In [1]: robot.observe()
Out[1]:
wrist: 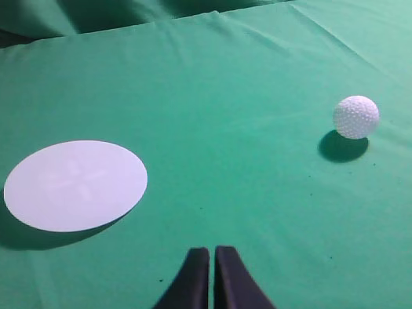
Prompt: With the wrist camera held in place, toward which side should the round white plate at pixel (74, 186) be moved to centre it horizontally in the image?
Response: right

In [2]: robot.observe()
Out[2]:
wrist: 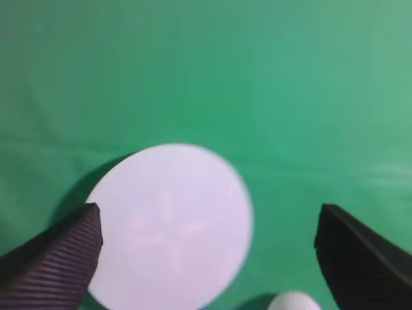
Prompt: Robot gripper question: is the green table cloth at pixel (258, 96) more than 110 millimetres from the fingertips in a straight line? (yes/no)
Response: yes

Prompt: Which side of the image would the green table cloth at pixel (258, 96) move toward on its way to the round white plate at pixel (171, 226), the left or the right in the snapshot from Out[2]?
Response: left

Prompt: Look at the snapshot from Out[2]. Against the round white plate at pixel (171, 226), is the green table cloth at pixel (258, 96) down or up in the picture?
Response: up

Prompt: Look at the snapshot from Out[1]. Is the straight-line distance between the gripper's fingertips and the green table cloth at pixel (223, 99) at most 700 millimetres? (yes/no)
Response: yes

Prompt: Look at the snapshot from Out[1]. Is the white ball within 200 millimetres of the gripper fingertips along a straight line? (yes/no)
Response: no

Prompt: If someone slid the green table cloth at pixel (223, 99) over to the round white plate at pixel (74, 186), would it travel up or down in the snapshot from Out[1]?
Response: down

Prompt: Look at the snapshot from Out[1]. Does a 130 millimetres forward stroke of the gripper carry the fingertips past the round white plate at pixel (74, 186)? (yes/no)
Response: no

